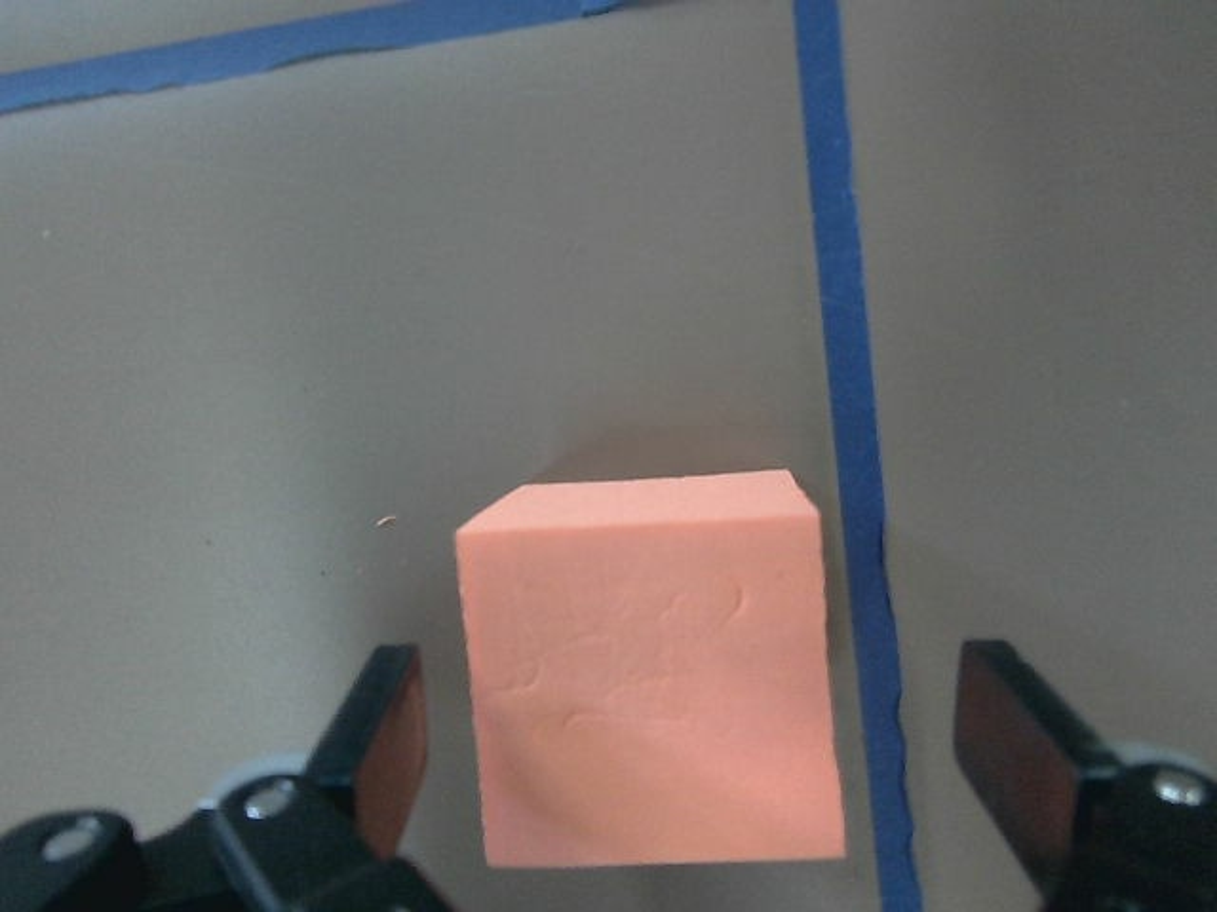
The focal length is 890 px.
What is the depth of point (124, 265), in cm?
21.0
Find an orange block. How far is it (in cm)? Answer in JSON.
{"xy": [649, 656], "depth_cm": 14.8}
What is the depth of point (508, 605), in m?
0.15
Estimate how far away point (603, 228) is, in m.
0.20
